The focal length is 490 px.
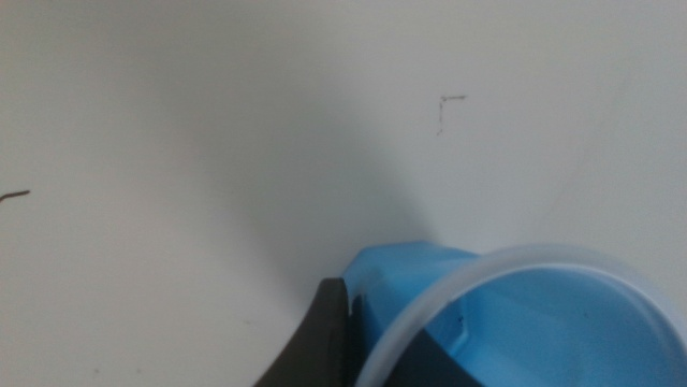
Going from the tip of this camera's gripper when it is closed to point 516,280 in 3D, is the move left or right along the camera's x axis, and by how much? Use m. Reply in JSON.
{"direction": "right", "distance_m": 0.053}

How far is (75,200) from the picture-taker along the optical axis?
0.519 ft

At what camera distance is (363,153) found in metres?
0.160

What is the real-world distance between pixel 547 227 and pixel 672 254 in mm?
42

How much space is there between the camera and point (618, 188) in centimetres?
16.1

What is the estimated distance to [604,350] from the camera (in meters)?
0.160

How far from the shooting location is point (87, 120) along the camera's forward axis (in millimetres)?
159

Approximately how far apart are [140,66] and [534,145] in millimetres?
132

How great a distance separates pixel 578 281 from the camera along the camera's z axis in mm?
163

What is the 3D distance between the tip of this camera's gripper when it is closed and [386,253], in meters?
0.040

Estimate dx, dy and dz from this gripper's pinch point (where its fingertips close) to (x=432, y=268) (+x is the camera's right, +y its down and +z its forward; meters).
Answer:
(0.024, -0.007, 0.036)

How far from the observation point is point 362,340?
100mm

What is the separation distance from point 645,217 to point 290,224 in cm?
11.7

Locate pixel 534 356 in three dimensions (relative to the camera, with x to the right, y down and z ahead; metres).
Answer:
(0.063, 0.053, 0.160)

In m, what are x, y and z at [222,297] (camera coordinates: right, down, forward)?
(-0.039, 0.034, 0.158)

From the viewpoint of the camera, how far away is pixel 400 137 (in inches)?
6.31

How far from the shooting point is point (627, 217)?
0.529ft

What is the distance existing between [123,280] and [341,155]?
3.20 inches

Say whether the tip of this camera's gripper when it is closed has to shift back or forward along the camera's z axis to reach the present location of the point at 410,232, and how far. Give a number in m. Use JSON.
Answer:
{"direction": "forward", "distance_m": 0.040}

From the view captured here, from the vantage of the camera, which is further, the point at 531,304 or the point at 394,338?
the point at 531,304

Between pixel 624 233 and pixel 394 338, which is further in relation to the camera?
pixel 624 233

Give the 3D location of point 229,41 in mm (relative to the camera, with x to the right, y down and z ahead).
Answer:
(-37, -50, 160)

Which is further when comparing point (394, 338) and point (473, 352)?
point (473, 352)

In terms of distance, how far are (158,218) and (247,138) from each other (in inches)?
1.53

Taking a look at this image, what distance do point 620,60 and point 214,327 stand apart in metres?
0.160
